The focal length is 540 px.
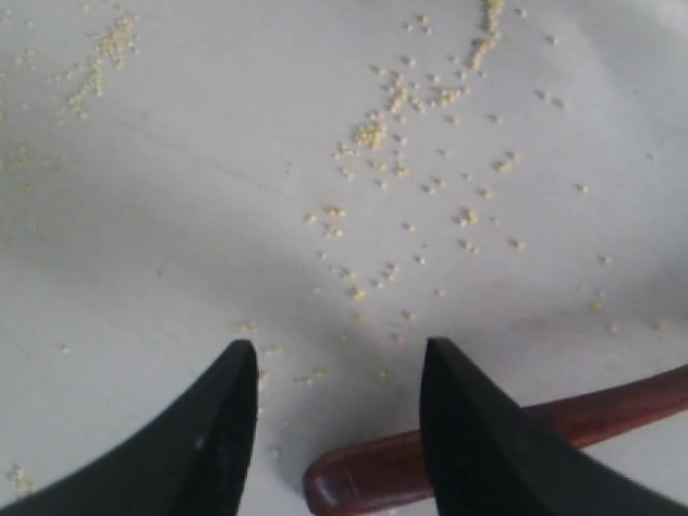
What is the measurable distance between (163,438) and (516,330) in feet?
0.296

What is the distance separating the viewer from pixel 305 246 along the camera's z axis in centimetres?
14.8

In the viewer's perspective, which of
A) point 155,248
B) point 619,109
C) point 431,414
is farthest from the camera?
point 155,248

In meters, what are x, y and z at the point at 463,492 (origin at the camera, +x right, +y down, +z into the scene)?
(0.020, 0.039, 0.091)

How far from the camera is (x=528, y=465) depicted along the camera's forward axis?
7.4 centimetres

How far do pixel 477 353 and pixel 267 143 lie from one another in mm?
81

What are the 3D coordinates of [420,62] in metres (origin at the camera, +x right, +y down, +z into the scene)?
(0.021, -0.053, 0.143)

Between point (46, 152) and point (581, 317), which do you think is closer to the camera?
point (581, 317)

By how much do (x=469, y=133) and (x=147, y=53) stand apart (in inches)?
3.88

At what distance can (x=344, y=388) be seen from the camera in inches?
5.68

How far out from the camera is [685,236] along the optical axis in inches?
5.08

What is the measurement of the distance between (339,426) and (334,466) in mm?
11

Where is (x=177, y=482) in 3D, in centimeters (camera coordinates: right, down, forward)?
(-2.0, 2.7, 6.7)

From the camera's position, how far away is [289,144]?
5.89 inches

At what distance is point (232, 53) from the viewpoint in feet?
0.506

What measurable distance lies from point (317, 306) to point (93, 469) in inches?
3.21

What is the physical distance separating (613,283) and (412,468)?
0.066 meters

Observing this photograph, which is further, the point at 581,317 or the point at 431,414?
the point at 581,317

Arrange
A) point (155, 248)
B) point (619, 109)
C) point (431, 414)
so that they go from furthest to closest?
point (155, 248) → point (619, 109) → point (431, 414)

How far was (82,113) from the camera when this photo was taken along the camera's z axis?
0.163 meters

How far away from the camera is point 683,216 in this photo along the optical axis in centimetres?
12.9

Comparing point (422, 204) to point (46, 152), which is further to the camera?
point (46, 152)

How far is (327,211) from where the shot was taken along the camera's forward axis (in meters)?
0.147
